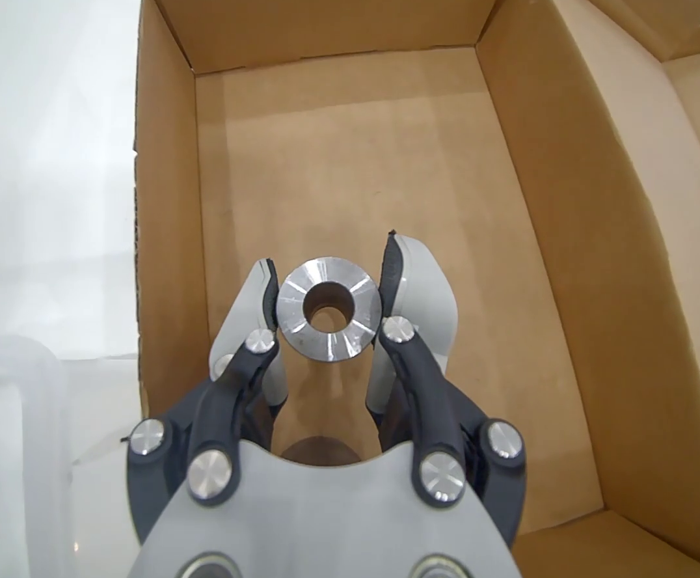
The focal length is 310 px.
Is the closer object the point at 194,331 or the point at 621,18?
the point at 194,331

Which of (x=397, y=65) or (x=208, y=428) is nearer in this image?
(x=208, y=428)

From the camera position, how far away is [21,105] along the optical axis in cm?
18.9

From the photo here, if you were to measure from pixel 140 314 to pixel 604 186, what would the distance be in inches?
8.18

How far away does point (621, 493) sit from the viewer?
0.16 meters

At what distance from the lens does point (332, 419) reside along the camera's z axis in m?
0.17

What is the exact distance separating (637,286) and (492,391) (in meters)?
0.09

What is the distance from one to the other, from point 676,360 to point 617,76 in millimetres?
146

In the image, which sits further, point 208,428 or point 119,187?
point 119,187

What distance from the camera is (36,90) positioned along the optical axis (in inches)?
7.50

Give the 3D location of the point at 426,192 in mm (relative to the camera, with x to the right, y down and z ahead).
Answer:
(46, -59, 188)

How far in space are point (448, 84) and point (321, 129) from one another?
9.5 centimetres

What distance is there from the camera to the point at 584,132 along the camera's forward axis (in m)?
0.14

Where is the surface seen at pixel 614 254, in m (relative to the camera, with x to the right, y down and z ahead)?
(0.125, -0.016, 0.143)

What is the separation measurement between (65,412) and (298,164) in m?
0.19

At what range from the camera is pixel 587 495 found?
0.17 m

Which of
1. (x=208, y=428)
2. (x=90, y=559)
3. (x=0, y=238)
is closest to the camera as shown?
(x=208, y=428)

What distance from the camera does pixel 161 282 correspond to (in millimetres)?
126

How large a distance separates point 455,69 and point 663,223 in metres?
0.16

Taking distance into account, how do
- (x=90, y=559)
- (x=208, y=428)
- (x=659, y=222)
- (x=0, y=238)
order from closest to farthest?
(x=208, y=428)
(x=659, y=222)
(x=90, y=559)
(x=0, y=238)

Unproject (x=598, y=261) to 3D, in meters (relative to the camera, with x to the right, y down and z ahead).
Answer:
(0.123, -0.013, 0.151)

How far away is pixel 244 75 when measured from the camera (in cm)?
19.3

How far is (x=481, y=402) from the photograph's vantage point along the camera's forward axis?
0.17 metres
